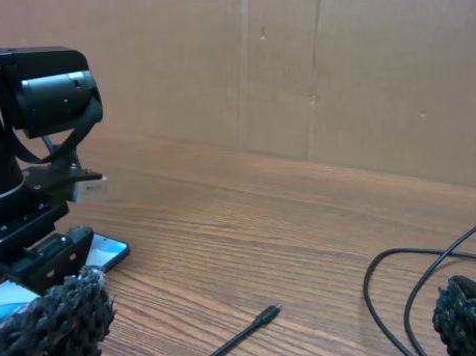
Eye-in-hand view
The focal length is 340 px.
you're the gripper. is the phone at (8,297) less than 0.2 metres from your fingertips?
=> Nope
